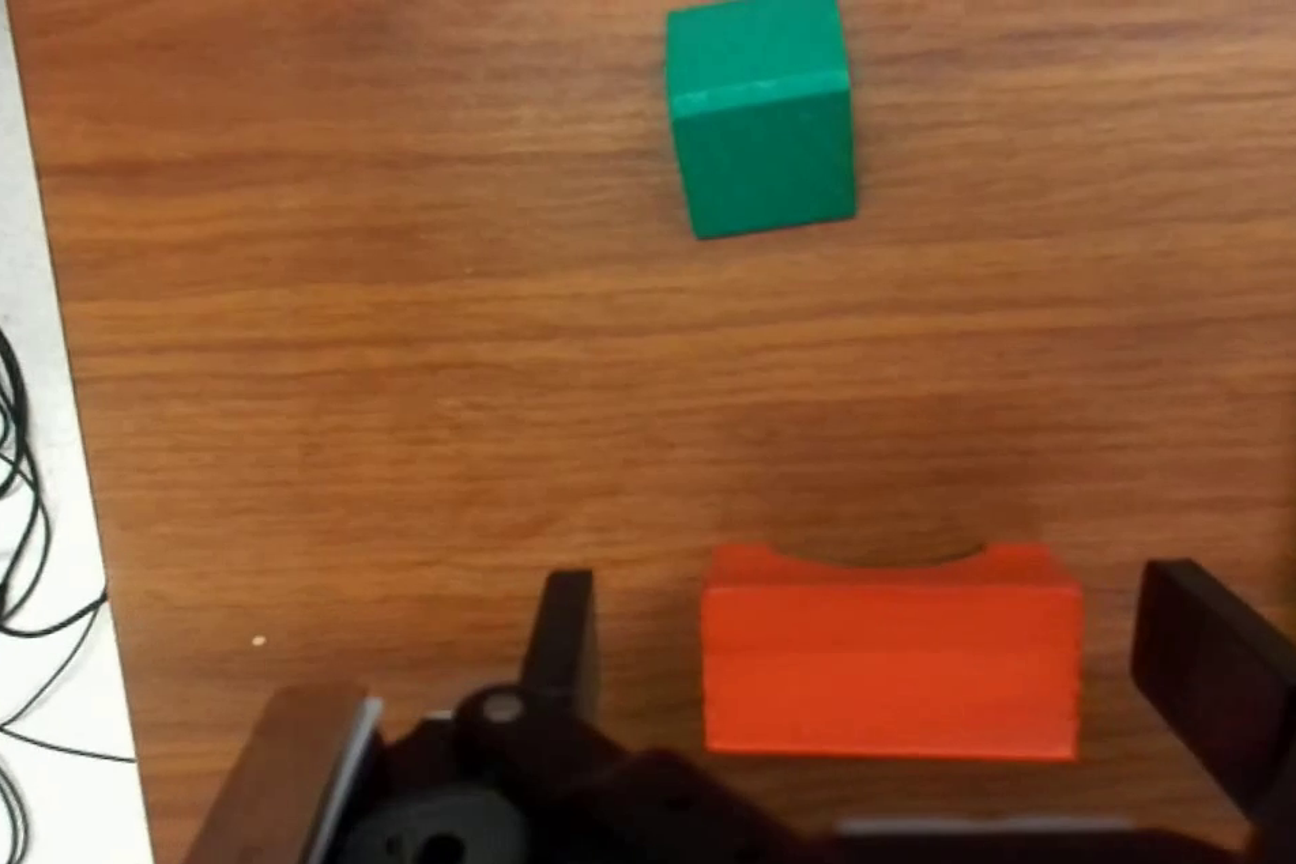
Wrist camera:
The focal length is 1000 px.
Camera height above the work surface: 19.0 cm
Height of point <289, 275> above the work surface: 0.0 cm
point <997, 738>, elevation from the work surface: 3.2 cm
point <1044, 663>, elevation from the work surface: 3.3 cm
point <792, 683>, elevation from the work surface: 3.0 cm
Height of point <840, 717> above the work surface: 3.1 cm
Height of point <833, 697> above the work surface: 3.1 cm
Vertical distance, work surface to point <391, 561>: 0.0 cm
